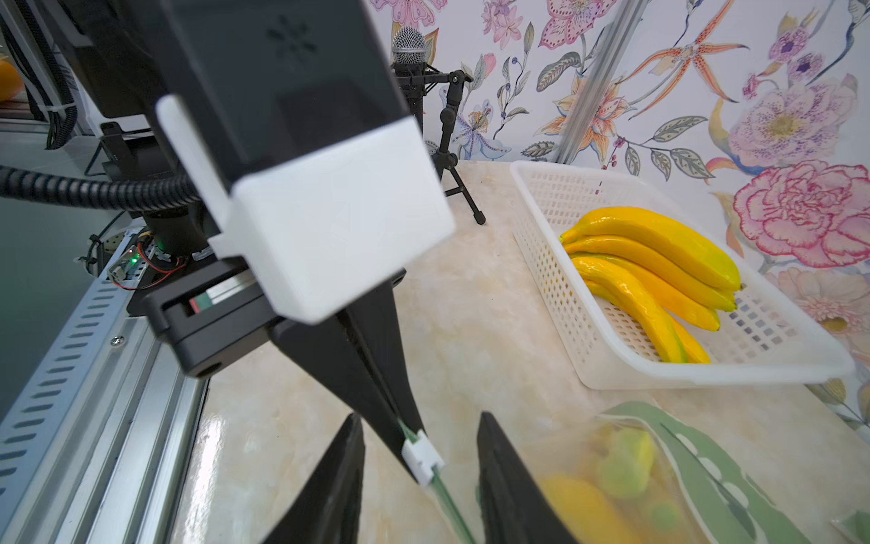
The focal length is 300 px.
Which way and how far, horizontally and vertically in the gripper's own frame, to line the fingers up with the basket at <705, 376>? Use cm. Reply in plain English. The alignment correction needed for the basket at <705, 376> in the end effector's frame is 23 cm right and 11 cm down.
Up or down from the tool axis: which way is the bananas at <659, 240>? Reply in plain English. In the gripper frame, the vertical direction toward the bananas at <659, 240> is down.
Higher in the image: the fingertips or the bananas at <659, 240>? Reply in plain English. In the image, the bananas at <659, 240> appears higher than the fingertips.
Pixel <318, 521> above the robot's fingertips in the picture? No.
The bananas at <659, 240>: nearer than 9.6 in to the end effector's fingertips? no
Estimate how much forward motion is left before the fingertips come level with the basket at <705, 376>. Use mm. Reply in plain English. The forward distance from the fingertips along the gripper's axis to the basket at <705, 376> is 126 mm.
